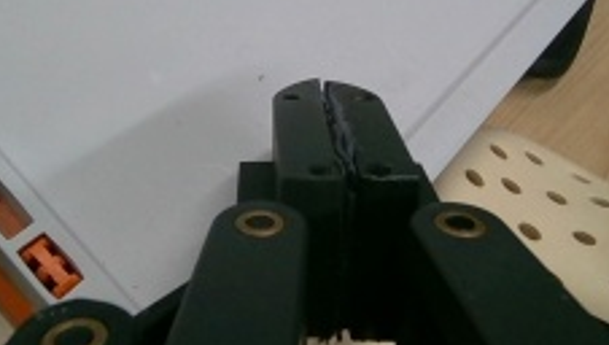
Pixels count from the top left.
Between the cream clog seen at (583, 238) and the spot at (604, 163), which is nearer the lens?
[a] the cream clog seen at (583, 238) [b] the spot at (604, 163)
a
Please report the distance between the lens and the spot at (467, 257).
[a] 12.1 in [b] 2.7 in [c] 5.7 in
b
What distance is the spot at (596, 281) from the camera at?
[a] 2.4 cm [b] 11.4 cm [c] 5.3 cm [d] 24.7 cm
d
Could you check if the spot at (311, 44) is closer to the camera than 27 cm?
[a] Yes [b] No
a
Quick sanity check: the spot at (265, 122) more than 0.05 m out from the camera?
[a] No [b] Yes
b
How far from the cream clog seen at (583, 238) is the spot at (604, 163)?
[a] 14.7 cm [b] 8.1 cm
a
